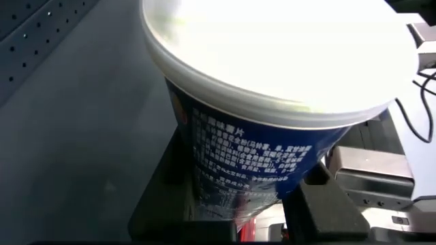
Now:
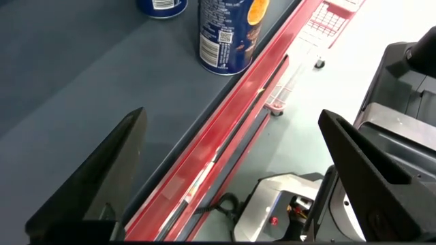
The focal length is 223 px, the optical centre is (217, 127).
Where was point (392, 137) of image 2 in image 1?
[366, 175]
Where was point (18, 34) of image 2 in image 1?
out of view
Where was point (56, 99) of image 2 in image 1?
out of view
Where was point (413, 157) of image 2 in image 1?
[390, 188]
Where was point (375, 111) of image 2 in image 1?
[343, 156]
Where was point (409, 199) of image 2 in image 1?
on the gripper
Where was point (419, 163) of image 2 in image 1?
[396, 192]
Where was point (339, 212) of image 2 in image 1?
out of view
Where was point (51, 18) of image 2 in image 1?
out of view
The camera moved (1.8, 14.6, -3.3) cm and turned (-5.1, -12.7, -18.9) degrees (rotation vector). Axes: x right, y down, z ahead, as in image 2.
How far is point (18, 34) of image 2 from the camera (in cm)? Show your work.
Match in image 1: out of view, so can't triangulate
Estimated depth ≈ 26.7 cm
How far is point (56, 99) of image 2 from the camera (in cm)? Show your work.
Match in image 1: out of view, so can't triangulate
Estimated depth ≈ 23.2 cm
